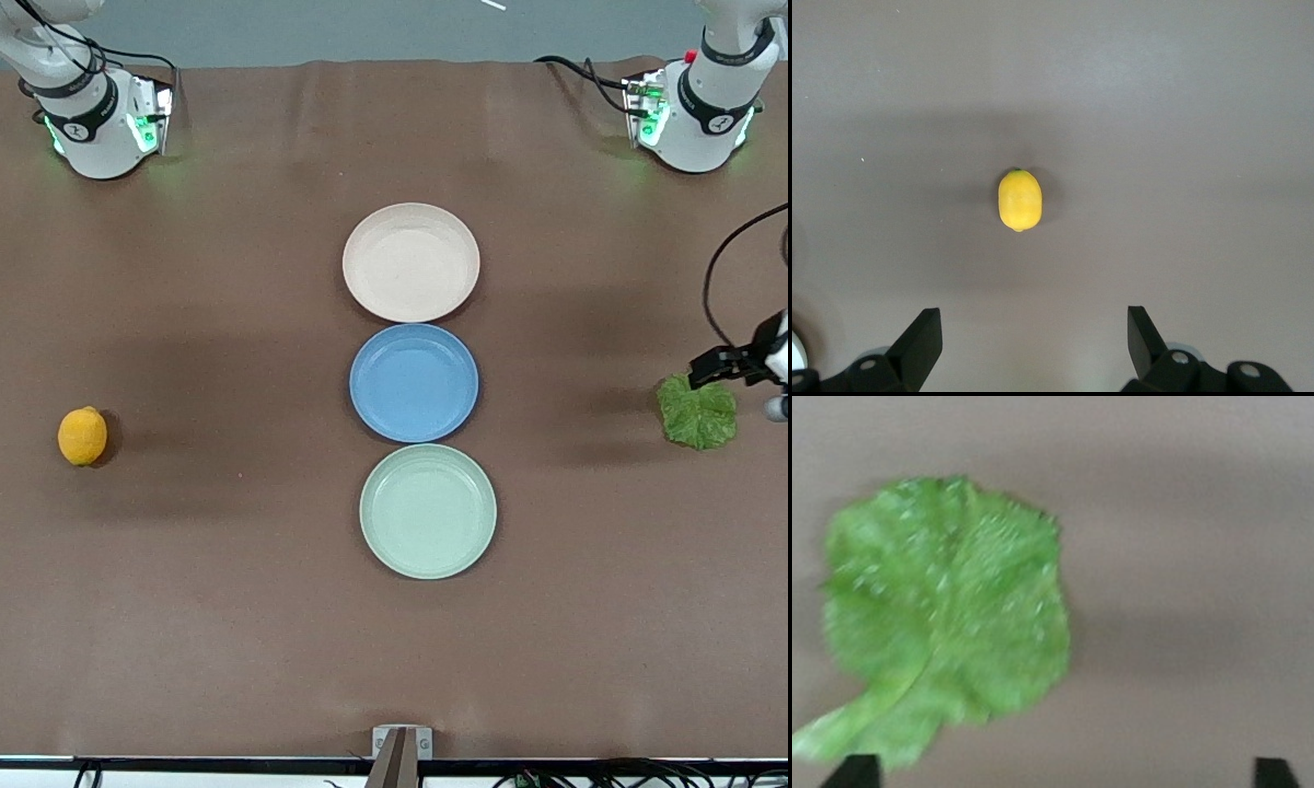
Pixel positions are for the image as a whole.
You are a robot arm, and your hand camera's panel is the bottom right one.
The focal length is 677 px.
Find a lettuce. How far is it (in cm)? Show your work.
Position in the image: (944, 616)
Opposite edges: (911, 763), (972, 483)
Size in pixels = √((972 - 911)² + (763 - 483)²) = 287 px
True size ≈ 14.8 cm
Distance = focal length × true size / size in pixels = 677 × 14.8 / 287 = 34.9 cm
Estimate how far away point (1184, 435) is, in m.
0.34
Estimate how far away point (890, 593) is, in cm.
31.5
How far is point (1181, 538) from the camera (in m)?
0.35
